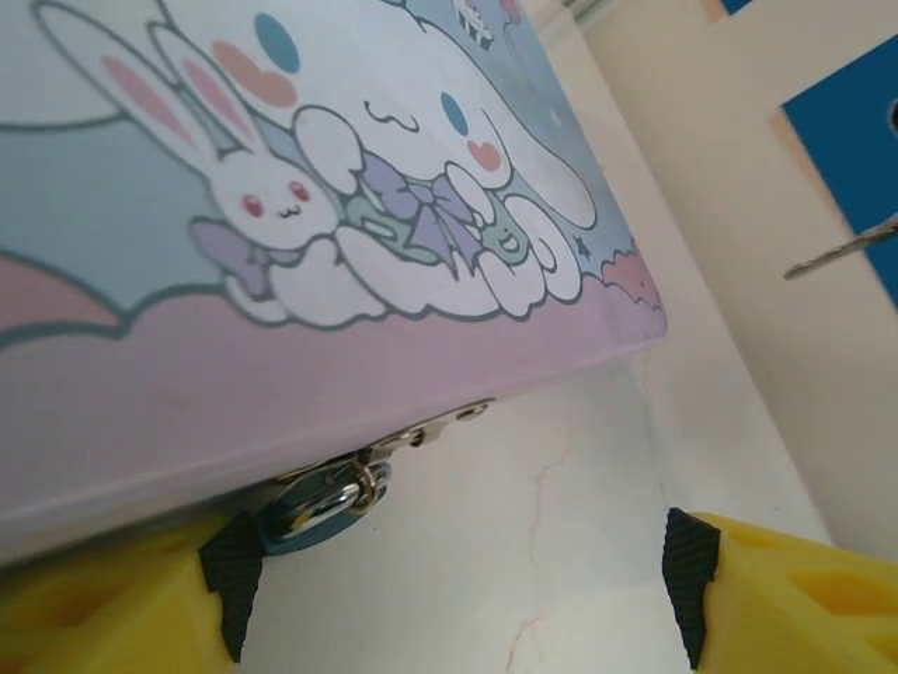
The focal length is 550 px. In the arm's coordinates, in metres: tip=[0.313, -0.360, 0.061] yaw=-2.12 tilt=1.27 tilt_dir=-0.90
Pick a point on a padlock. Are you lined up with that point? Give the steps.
Padlock: pixel (327, 496)
Going straight down, the gripper lands at: (305, 589)
Error right in the picture ≈ -0.016 m (measured parallel to the ground, though from here the point appears right of the landing spot)
Error up in the picture ≈ 0.008 m
Picture right, in the arm's axes = (cos(yaw), sin(yaw)) = (cos(-2.12), sin(-2.12)) = (-0.522, -0.853)
Picture up, in the arm's axes = (-sin(yaw), cos(yaw)) = (0.853, -0.522)
Move = error right × picture right + error up × picture up = -0.016 × (-0.522, -0.853) + 0.008 × (0.853, -0.522) = (0.015, 0.009) m
Target = tip + move = (0.313, -0.360) + (0.015, 0.009) = (0.328, -0.351) m
Length of the move = √(0.015² + 0.009²) = 0.017 m
Lined up (within 0.02 m)? 0.017 < 0.02, so yes
